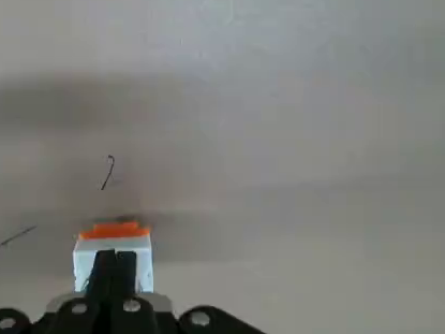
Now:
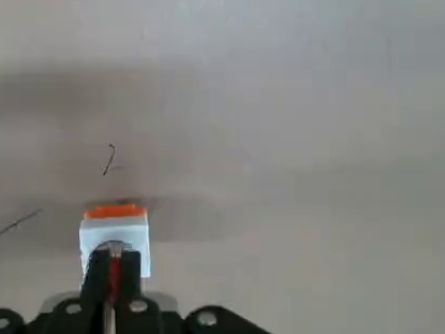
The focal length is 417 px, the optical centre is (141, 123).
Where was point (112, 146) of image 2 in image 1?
[110, 158]
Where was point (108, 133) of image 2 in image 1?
[106, 146]
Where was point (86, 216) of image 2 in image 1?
[81, 237]
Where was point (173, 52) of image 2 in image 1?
[175, 59]
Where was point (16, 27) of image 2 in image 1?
[8, 32]
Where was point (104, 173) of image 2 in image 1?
[101, 188]
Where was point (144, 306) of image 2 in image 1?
on the gripper
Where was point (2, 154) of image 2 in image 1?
out of view
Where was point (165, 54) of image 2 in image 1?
[167, 61]
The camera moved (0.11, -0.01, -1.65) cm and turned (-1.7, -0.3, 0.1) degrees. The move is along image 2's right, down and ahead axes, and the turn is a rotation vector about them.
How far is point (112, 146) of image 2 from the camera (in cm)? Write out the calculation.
Match in image 1: (110, 158)
Lens distortion: small
Without the rotation = (110, 158) rotated by (1.7, 0.3, -0.1) degrees = (112, 146)
Disparity in x = 112 − 112 = 0 px, too small to triangulate
Estimated depth ≈ 26.3 cm
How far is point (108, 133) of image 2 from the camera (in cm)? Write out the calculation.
Match in image 1: (106, 146)
Lens distortion: small
Without the rotation = (106, 146) rotated by (1.7, 0.3, -0.1) degrees = (108, 134)
Disparity in y = 134 − 133 = 1 px, too small to triangulate
Estimated depth ≈ 26.1 cm
